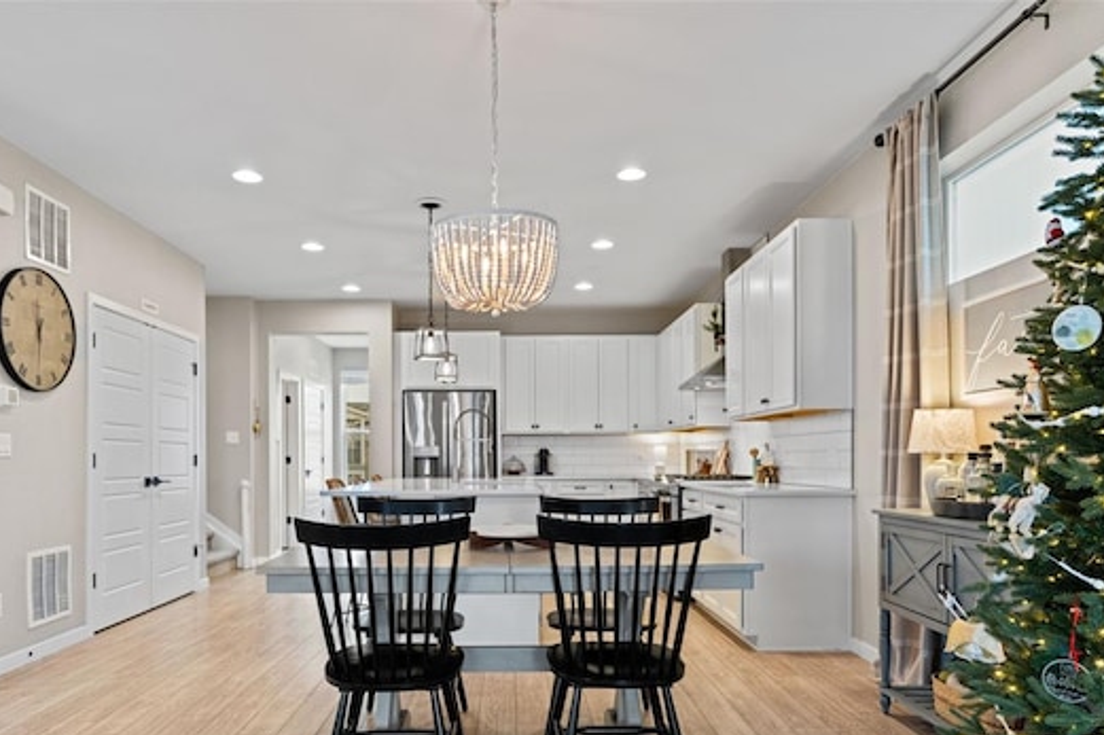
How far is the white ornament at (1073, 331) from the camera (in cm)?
156.7
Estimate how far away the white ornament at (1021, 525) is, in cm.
172.7
